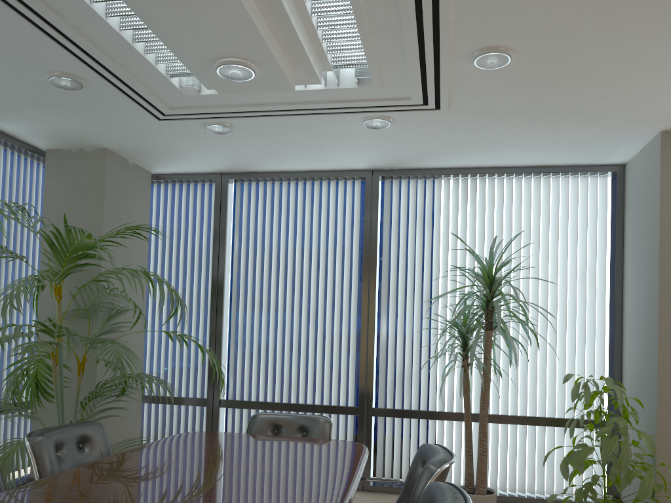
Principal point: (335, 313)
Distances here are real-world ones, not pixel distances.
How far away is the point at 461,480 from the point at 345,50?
12.8ft

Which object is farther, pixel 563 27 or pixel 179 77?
pixel 179 77

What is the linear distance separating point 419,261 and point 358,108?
1882mm

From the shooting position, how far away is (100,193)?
508 centimetres

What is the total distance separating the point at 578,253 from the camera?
526 centimetres

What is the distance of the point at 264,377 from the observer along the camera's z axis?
5711 mm

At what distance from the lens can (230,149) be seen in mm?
5025

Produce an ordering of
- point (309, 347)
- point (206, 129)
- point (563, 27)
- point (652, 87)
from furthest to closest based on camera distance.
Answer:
point (309, 347), point (206, 129), point (652, 87), point (563, 27)

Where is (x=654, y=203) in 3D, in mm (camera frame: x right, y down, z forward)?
(2403, -826, 4356)

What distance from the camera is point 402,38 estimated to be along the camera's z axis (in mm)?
3051

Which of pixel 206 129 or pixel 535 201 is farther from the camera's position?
pixel 535 201

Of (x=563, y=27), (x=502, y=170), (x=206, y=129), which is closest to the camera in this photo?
(x=563, y=27)

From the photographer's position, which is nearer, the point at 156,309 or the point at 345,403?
the point at 345,403

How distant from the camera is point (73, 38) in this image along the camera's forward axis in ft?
10.3

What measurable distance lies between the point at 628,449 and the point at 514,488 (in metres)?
1.62

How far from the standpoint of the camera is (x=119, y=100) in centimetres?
401

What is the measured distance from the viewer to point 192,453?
3362 millimetres

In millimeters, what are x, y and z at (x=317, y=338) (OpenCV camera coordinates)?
(-177, 255, 5675)

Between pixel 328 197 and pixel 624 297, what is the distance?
2.86 meters

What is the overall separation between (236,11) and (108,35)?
102 centimetres

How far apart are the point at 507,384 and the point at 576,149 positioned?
83.0 inches

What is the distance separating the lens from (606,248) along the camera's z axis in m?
5.18

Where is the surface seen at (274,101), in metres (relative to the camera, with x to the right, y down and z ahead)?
(-0.42, -1.44, 3.93)
